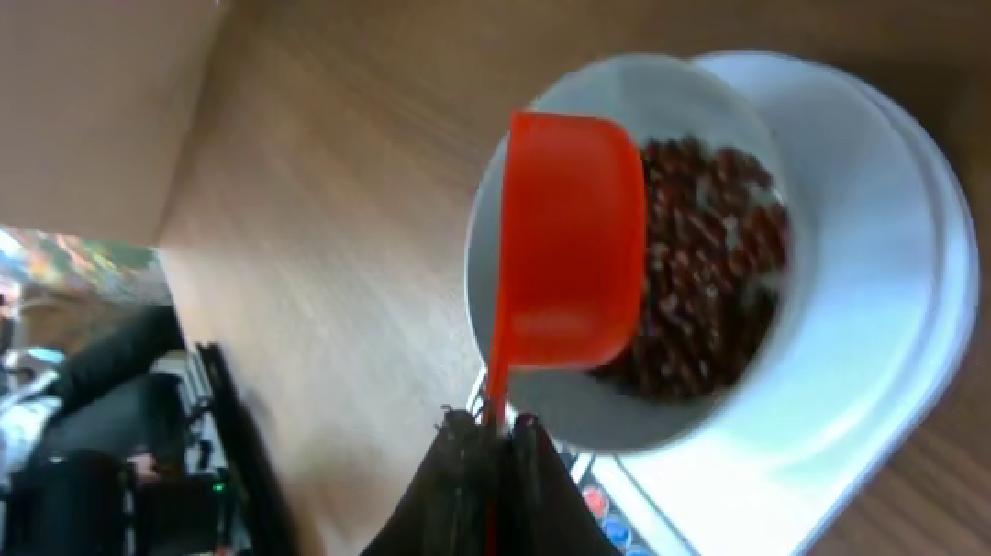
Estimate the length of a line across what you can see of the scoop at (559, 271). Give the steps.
Physical size ~ 2.8 cm
Edge pixels: (500, 267), (641, 278)
Apparent size = sqrt((641 - 500)**2 + (278 - 267)**2) = 141 px
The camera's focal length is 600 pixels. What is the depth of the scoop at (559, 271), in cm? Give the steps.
Distance = focal length * physical size / apparent size = 600 * 2.8 / 141 = 11.9 cm
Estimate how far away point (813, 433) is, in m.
0.17
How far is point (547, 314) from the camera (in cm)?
11.4
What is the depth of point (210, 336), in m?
0.67
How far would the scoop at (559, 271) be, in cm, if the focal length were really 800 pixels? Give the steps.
Distance = focal length * physical size / apparent size = 800 * 2.8 / 141 = 15.9 cm
